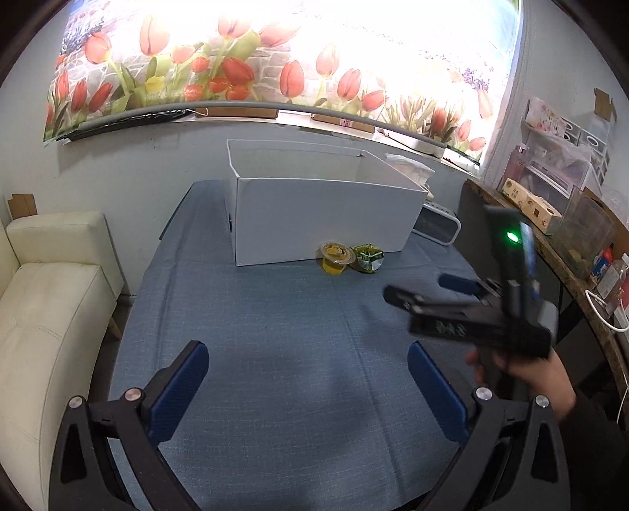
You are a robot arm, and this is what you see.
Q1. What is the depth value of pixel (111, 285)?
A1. 64.9 centimeters

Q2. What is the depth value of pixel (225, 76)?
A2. 39.0 centimeters

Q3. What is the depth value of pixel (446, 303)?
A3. 17.6 centimeters

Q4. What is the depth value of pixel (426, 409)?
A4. 20.0 centimeters

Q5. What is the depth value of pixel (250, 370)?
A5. 20.8 centimeters

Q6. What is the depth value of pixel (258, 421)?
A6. 17.3 centimeters

